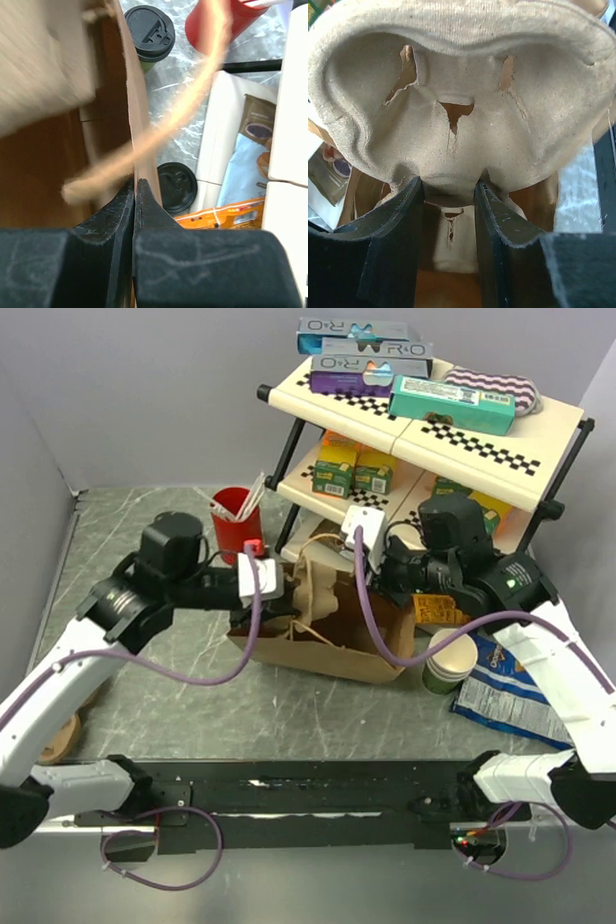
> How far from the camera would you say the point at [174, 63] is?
Measured from the camera, the point at [174, 63] is 521 mm away.
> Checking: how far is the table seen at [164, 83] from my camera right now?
The distance between the camera and the table seen at [164, 83] comes out to 510 mm.
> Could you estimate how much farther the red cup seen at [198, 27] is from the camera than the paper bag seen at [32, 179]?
Taking the paper bag seen at [32, 179] as the reference, the red cup seen at [198, 27] is farther away by 287 mm.
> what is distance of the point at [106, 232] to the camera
From where the picture was taken, the point at [106, 232] is about 73 mm away.
